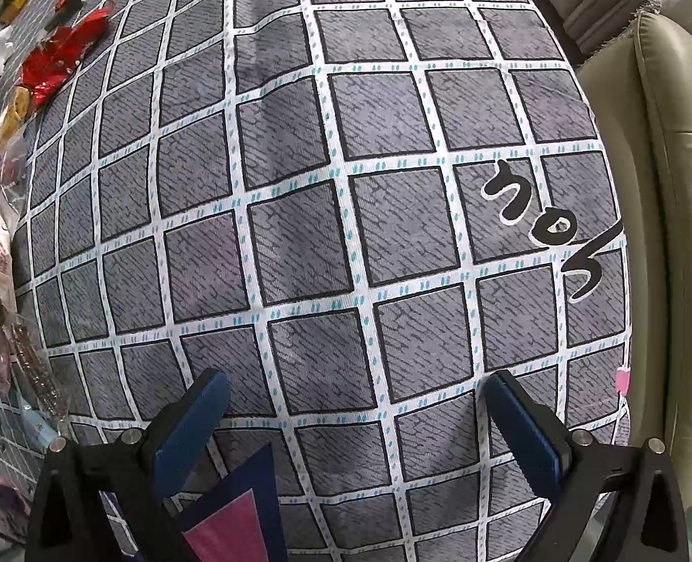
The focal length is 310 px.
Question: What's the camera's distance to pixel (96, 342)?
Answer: 12.4cm

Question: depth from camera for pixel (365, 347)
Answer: 12.2cm

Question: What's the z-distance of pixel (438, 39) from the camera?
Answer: 11.1cm

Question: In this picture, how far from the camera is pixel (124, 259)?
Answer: 12.2cm

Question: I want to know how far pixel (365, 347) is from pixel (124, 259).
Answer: 12.3cm

